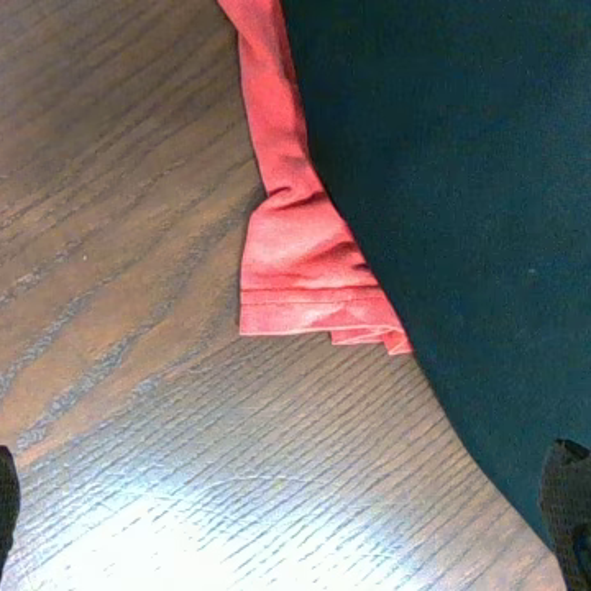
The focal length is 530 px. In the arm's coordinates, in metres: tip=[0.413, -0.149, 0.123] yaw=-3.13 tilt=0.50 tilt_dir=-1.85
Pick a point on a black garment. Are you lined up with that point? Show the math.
Black garment: at (558, 138)
Where the gripper would land: (228, 391)
Offset right in the image ≈ 0.147 m
Offset up in the image ≈ 0.112 m
Image right, in the arm's axes = (cos(yaw), sin(yaw)) = (cos(-3.13), sin(-3.13)) = (-1.000, -0.012)
Image up, in the arm's axes = (-sin(yaw), cos(yaw)) = (0.012, -1.000)
Move = offset right · image right + offset up · image up = 0.147 · (-1.000, -0.012) + 0.112 · (0.012, -1.000) = (-0.146, -0.114) m
New position = tip + move = (0.413, -0.149) + (-0.146, -0.114) = (0.267, -0.263) m
Distance to move = √((-0.146)² + (-0.114)²) = 0.185 m
Lined up (within 0.02 m)? 0.185 ≥ 0.02, so no
